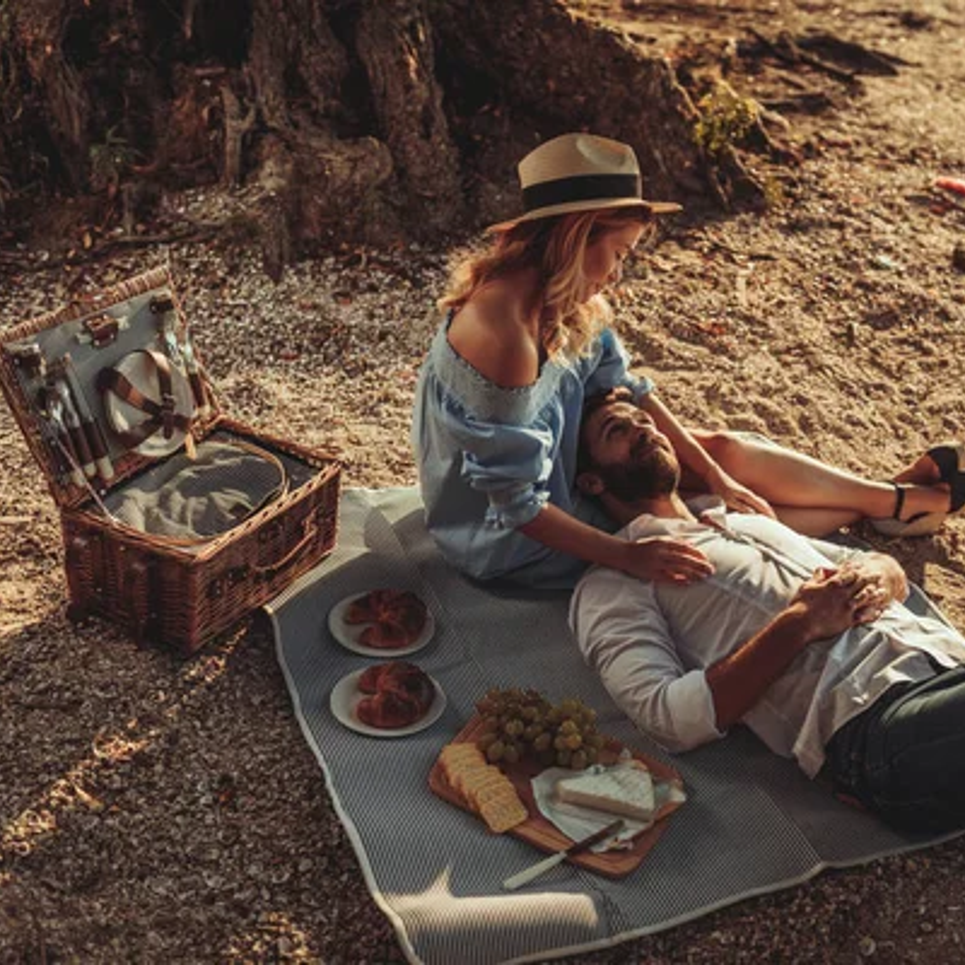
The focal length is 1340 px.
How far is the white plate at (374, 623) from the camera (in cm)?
426.6
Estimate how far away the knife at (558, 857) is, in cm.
352.0
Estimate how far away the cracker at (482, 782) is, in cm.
367.4
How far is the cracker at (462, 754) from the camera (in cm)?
375.4
